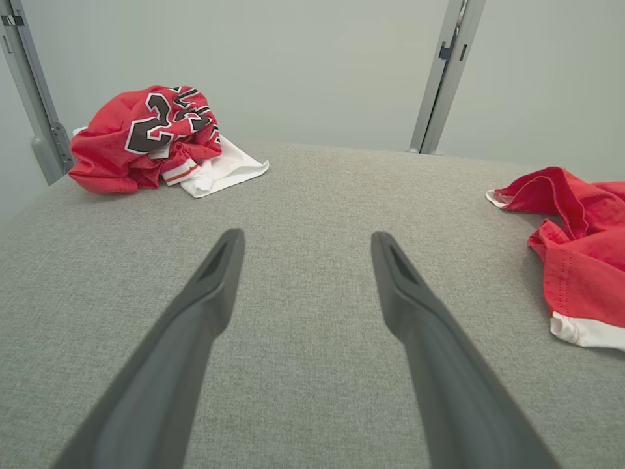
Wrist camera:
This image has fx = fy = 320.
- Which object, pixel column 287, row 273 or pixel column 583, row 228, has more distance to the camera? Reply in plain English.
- That would be pixel column 583, row 228.
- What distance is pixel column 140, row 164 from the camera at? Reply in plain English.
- It's roughly 0.33 meters from the lens.
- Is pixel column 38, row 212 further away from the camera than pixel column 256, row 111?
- No
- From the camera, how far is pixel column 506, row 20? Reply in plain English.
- Roughly 0.69 meters.
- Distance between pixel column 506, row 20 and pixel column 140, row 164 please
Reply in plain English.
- Looks like 0.81 meters.
